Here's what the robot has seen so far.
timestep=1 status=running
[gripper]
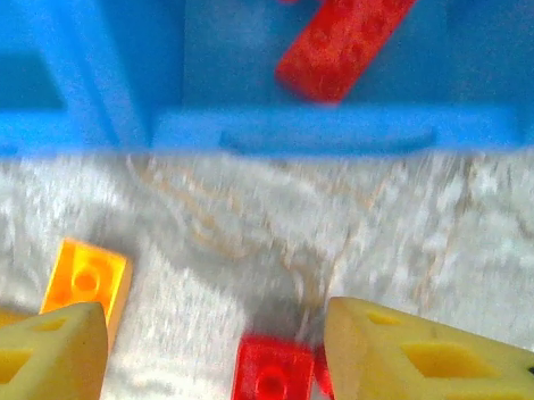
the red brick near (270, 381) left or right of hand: right
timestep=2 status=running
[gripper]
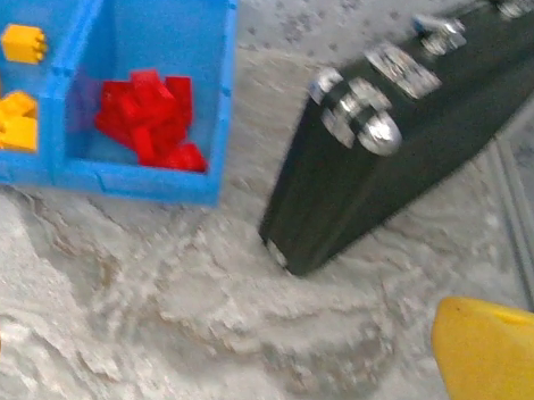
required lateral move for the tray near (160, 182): left
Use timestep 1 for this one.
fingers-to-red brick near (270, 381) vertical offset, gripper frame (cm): down: 9.1
